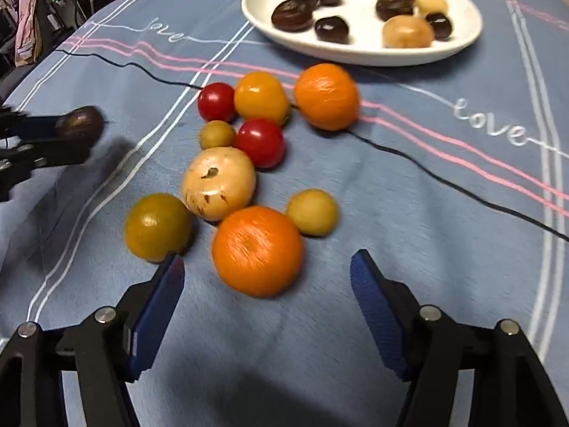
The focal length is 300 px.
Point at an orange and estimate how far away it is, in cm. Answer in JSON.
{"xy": [258, 250], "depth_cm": 13.0}
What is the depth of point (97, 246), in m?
0.176
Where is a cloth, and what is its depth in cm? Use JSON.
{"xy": [279, 393], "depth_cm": 11.4}
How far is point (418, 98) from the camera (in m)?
0.201
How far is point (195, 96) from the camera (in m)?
0.248
